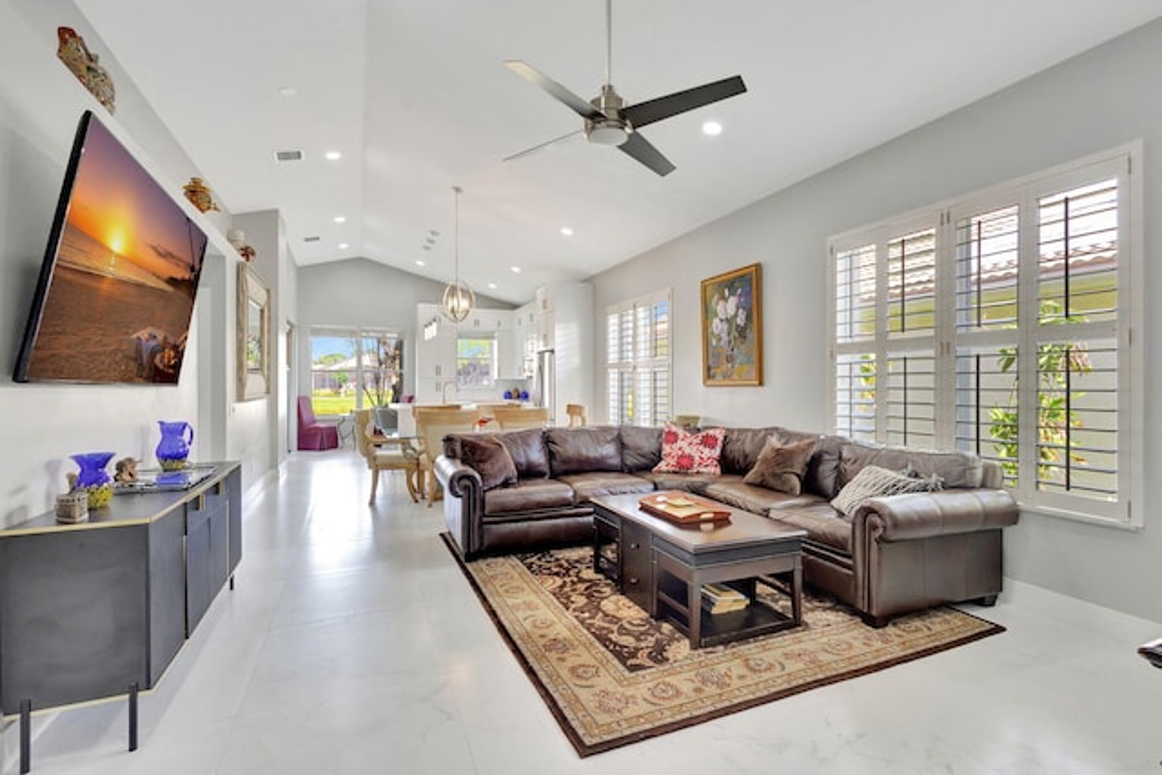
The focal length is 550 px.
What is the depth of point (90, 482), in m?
2.18
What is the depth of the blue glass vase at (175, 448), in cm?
291.4
